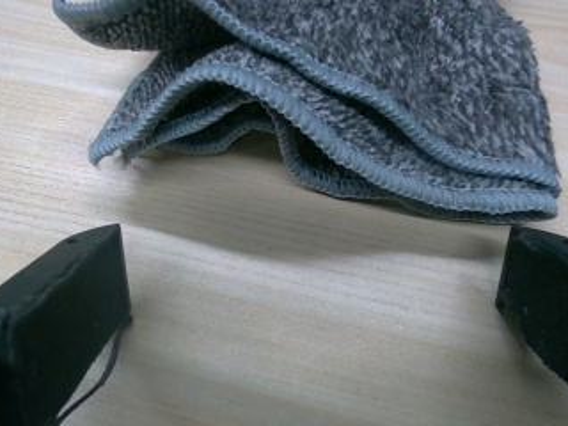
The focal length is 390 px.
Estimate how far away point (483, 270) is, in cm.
10.0
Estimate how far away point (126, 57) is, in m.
0.138
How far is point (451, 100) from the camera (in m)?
0.103
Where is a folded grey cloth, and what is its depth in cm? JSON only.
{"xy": [364, 98], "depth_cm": 8.7}
